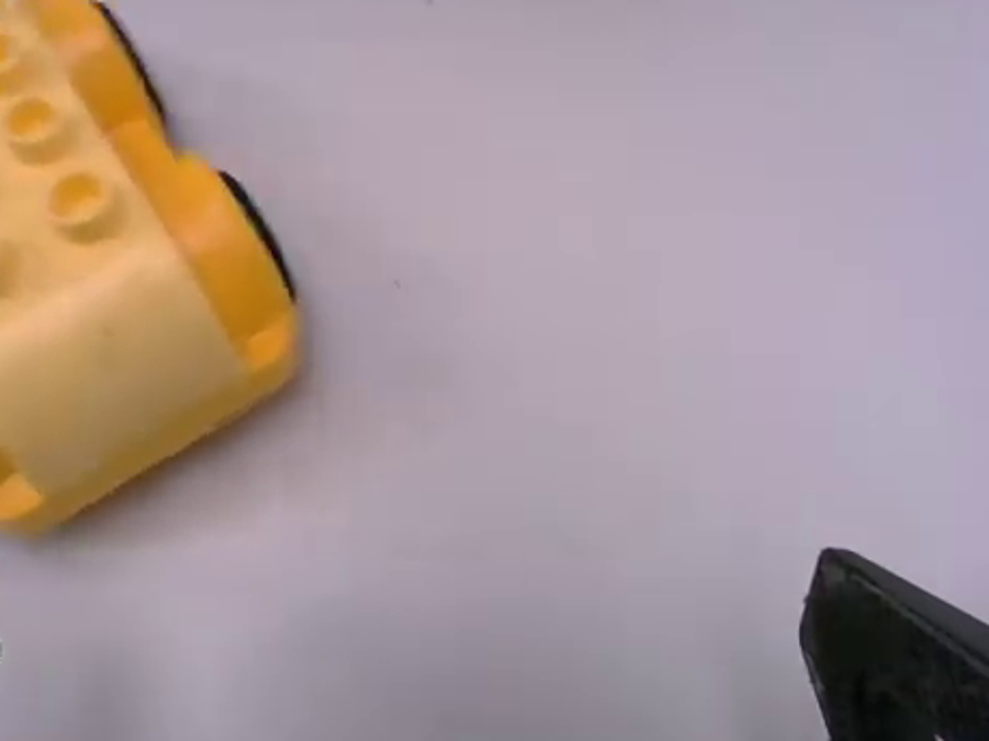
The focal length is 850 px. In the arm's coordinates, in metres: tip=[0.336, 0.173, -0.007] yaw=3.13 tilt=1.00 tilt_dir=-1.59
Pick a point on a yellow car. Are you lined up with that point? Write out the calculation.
Yellow car: at (87, 306)
Spot straight below the gripper: (394, 649)
Gap right in the picture ≈ -0.040 m
Gap up in the picture ≈ 0.038 m
Picture right, in the arm's axes = (cos(yaw), sin(yaw)) = (cos(3.13), sin(3.13)) = (-1.000, 0.012)
Picture up, in the arm's axes = (-sin(yaw), cos(yaw)) = (-0.012, -1.000)
Move = gap right * picture right + gap up * picture up = -0.040 * (-1.000, 0.012) + 0.038 * (-0.012, -1.000) = (0.040, -0.038) m
New position = tip + move = (0.336, 0.173) + (0.040, -0.038) = (0.376, 0.135) m
Distance to move = sqrt(0.040^2 + (-0.038)^2) = 0.055 m
Lined up (within 0.02 m)? 0.055 >= 0.02, so no
